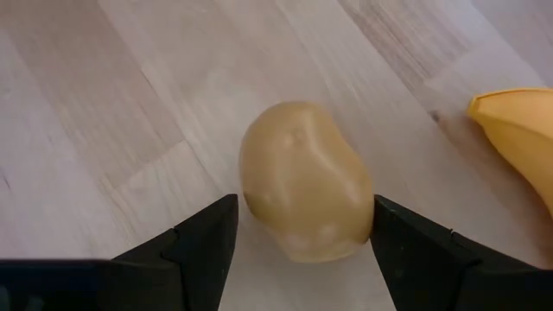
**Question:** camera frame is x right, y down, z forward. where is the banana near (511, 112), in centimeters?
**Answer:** [8.3, -1.6, 9.8]

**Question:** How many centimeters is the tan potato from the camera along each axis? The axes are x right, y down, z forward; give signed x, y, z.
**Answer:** [0.9, 0.7, 9.3]

